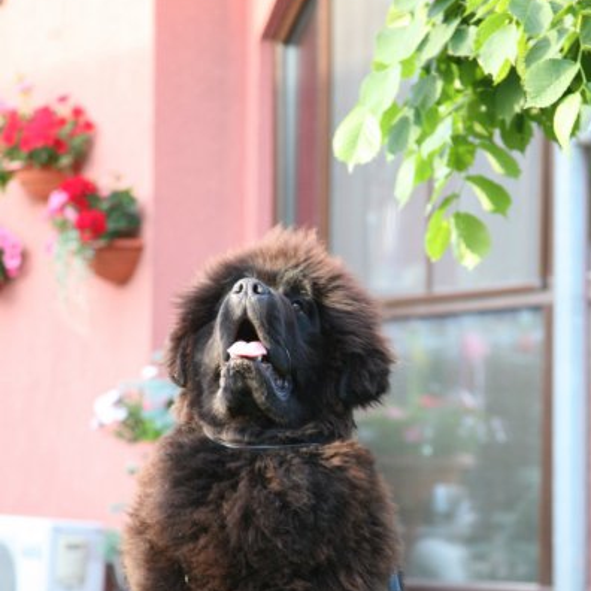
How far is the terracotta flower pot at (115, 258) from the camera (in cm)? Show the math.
Edges: (88, 261), (140, 261)
Physical span ≈ 30.6 cm
Span in pixels = 140 − 88 = 52 px
Focal length ≈ 2970 px
Distance from the camera = focal length × physical span ÷ span in pixels = 2970 × 30.6 ÷ 52 = 1747.7 cm
